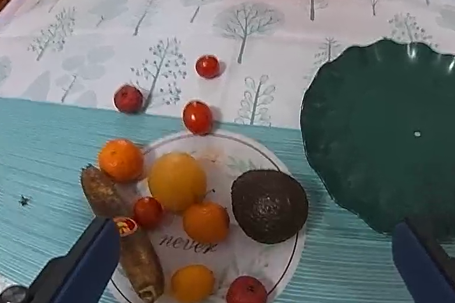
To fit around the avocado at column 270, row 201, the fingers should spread 6.1 centimetres.
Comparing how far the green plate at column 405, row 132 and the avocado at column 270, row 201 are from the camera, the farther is the green plate.
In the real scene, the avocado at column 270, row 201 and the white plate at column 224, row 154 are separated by 10.0 centimetres, point to point.
